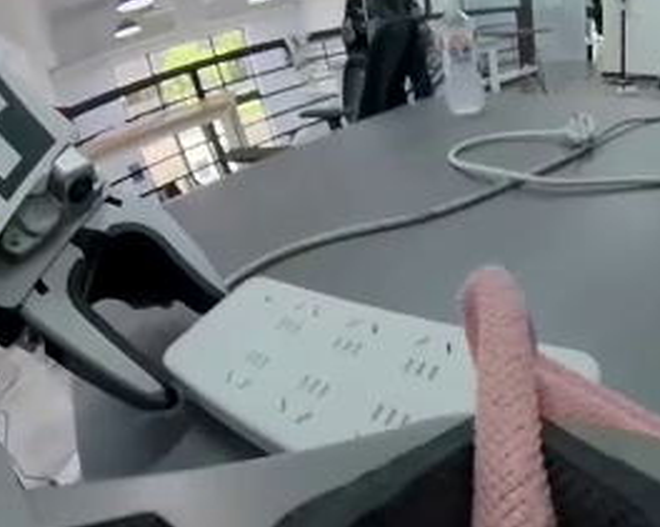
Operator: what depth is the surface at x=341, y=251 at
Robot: approximately 32.8 cm
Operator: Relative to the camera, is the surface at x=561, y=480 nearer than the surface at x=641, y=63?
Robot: yes
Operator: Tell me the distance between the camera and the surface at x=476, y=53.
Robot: approximately 54.9 cm
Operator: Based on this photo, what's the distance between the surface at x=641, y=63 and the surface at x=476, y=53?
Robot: approximately 479.7 cm
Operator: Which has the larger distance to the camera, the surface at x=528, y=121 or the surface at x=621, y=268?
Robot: the surface at x=528, y=121
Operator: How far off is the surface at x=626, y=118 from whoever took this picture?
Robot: approximately 39.0 cm
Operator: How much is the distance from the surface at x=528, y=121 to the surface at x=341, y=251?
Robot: approximately 38.0 cm
